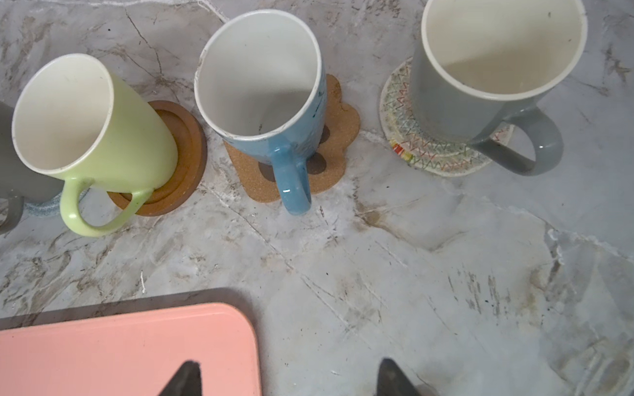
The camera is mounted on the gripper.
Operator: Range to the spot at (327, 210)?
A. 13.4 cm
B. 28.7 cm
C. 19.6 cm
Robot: B. 28.7 cm
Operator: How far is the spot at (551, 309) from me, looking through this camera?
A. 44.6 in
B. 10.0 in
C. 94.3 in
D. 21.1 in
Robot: B. 10.0 in
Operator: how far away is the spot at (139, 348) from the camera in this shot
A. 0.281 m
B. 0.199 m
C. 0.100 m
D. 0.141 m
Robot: A. 0.281 m
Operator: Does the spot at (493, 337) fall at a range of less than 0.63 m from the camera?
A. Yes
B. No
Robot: A. Yes
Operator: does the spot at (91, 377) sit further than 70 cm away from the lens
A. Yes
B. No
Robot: B. No
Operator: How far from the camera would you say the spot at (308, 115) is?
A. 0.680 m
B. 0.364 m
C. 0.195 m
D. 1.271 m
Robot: C. 0.195 m
